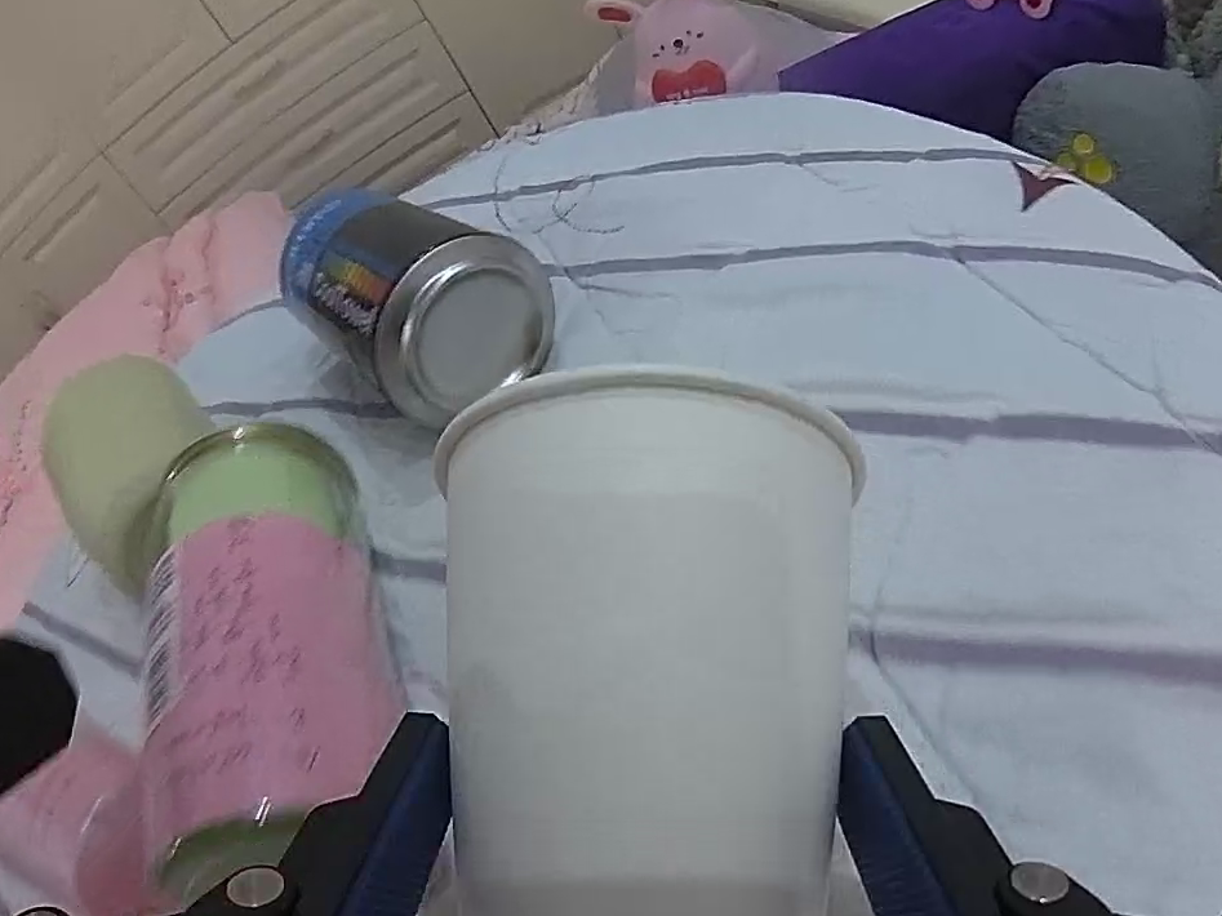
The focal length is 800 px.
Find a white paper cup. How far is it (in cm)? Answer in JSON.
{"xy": [644, 524], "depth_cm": 9.7}
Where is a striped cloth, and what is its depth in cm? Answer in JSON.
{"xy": [1154, 617], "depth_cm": 13.9}
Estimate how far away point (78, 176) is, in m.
1.333
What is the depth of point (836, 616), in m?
0.110
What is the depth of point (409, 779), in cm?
9.7
